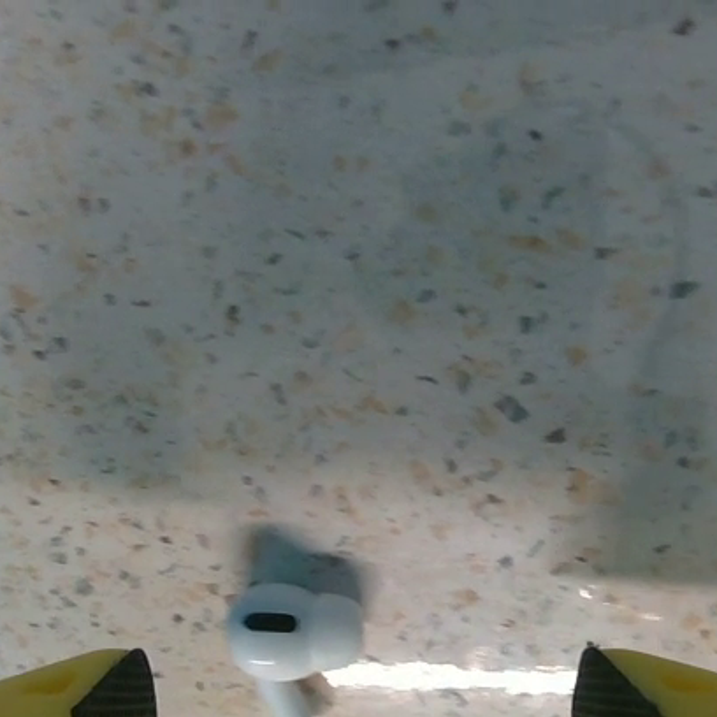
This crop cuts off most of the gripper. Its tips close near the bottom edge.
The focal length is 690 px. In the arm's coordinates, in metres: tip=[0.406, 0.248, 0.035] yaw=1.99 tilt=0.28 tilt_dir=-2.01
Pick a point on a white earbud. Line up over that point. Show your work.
White earbud: pixel (294, 637)
Spot straight below the gripper: (386, 601)
Error right in the picture ≈ -0.012 m
Error up in the picture ≈ -0.001 m
Picture right, in the arm's axes = (cos(yaw), sin(yaw)) = (cos(1.99), sin(1.99)) = (-0.407, 0.913)
Picture up, in the arm's axes = (-sin(yaw), cos(yaw)) = (-0.913, -0.407)
Move = error right × picture right + error up × picture up = -0.012 × (-0.407, 0.913) + (-0.001) × (-0.913, -0.407) = (0.006, -0.011) m
Goal = tip + move = (0.406, 0.248) + (0.006, -0.011) = (0.412, 0.237) m
Distance to move = √(0.006² + (-0.011)²) = 0.013 m
Lined up before the move (within 0.02 m)? 0.013 < 0.02, so yes
